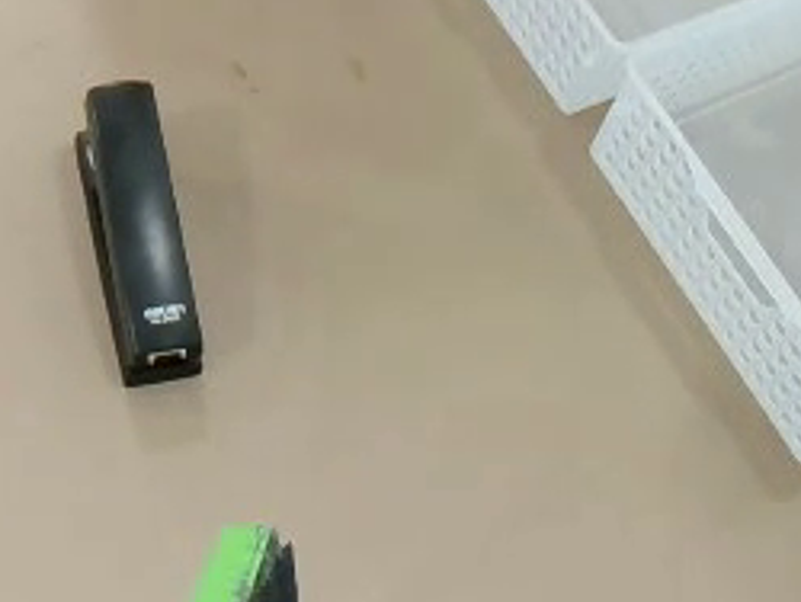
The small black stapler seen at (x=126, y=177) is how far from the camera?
About 42.6 centimeters.
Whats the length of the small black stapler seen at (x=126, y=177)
Looks like 11.8 centimeters.
